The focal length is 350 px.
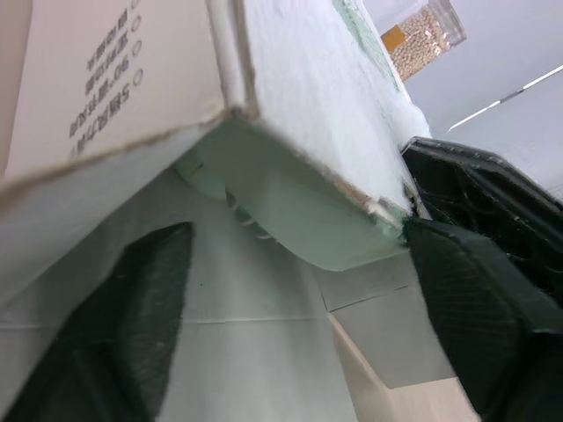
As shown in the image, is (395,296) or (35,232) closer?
(35,232)

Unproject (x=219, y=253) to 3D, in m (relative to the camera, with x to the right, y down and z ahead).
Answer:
(-0.027, 0.018, 0.146)

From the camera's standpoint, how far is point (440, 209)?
0.123m

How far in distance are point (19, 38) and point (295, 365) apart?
15.9cm

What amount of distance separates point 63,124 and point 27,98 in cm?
3.6

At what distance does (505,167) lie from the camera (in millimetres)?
116

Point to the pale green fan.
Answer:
(264, 192)

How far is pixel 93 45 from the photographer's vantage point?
0.070 m

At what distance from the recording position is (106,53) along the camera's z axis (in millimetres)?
65

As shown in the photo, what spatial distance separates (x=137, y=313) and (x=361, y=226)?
0.048m

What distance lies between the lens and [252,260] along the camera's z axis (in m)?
0.161

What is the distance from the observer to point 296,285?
0.182m

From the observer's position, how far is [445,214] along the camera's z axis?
122mm

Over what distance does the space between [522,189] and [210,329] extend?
0.383 ft

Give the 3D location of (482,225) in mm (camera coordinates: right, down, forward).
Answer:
(68, 5, 118)

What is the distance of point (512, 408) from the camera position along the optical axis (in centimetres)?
6.3

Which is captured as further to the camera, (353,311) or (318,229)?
(353,311)
